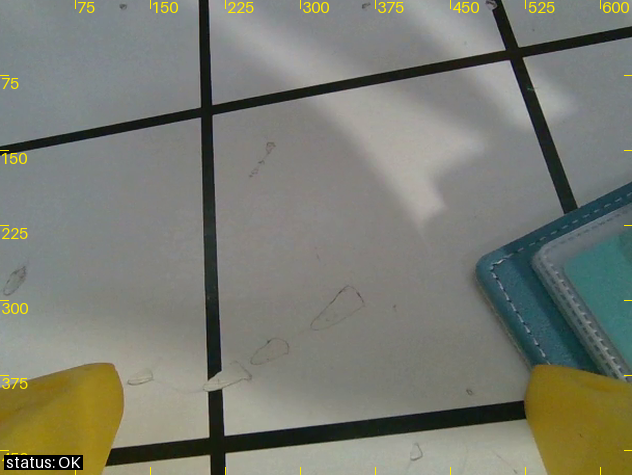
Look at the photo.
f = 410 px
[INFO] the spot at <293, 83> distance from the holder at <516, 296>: 3.7 inches.
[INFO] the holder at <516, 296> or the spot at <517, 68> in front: The holder at <516, 296>.
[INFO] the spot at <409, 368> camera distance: 4.0 inches.
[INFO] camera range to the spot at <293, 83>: 5.3 inches.
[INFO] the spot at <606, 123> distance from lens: 4.5 inches.
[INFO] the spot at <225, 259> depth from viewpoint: 4.6 inches.
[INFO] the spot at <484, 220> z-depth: 4.4 inches.
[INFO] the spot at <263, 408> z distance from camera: 4.1 inches.
